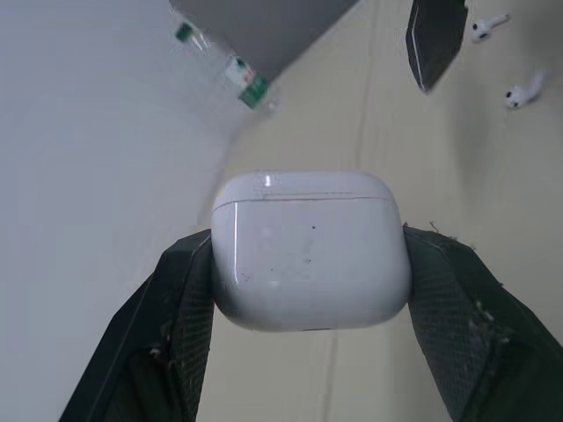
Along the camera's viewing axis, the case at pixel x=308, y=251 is 8.5 centimeters out.
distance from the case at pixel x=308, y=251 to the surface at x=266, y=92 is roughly 71.0 centimeters
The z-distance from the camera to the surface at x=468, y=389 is 6.4 centimeters.
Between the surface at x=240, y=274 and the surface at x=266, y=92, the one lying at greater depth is the surface at x=266, y=92.
